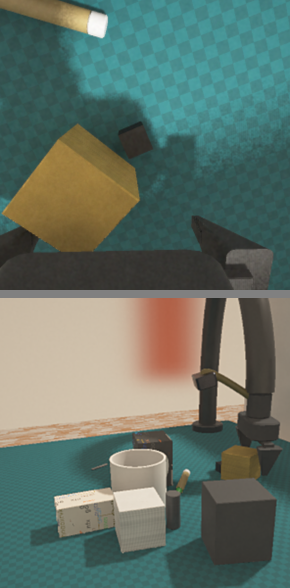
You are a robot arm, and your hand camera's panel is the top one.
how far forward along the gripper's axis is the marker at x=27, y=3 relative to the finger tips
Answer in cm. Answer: 0.5
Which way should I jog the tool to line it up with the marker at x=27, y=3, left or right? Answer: left
